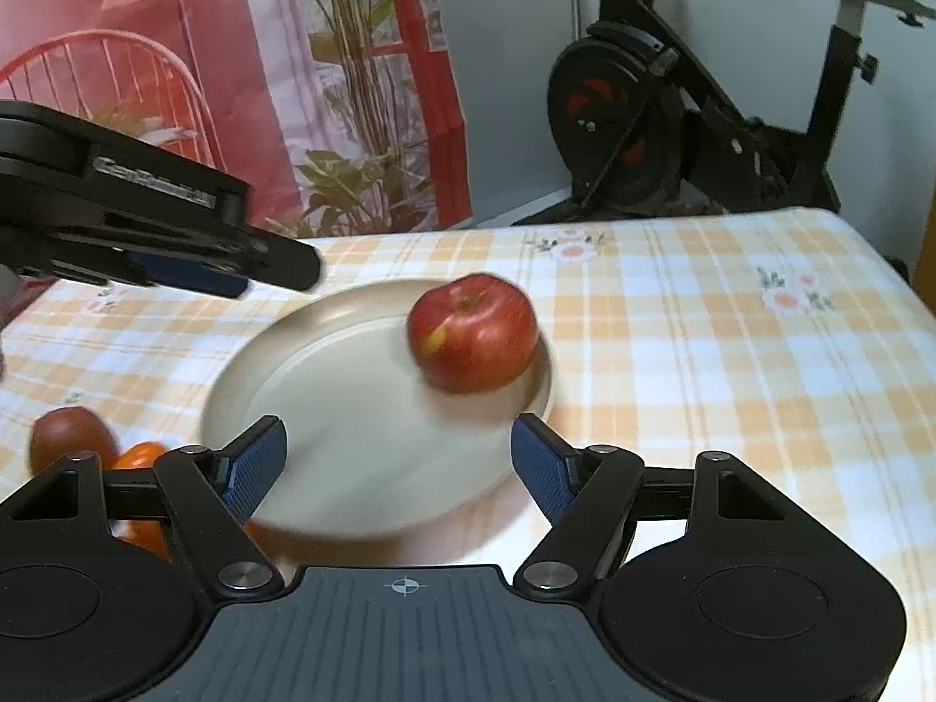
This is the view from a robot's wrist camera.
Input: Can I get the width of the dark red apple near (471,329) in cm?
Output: 6.4
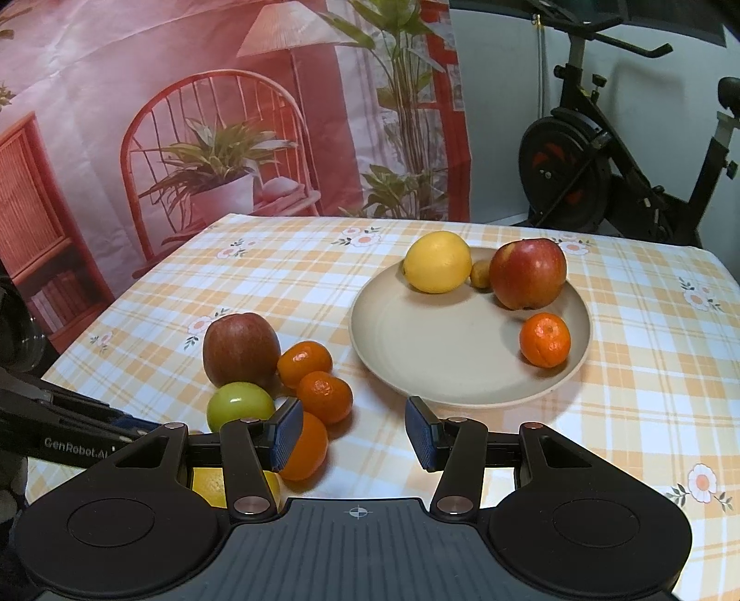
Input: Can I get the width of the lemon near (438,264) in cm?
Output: 6.2
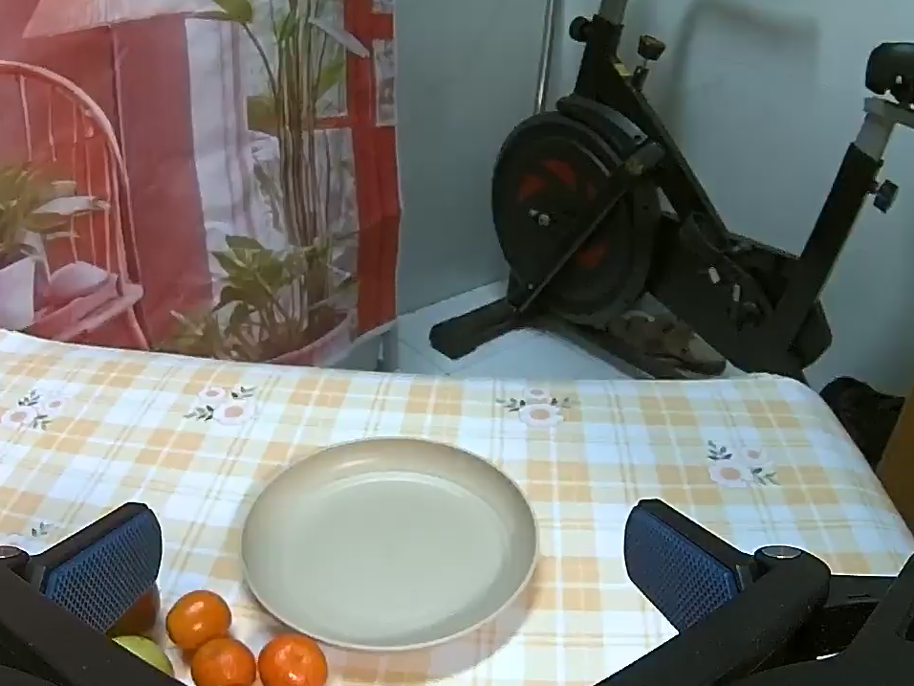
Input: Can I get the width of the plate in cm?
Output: 19.4
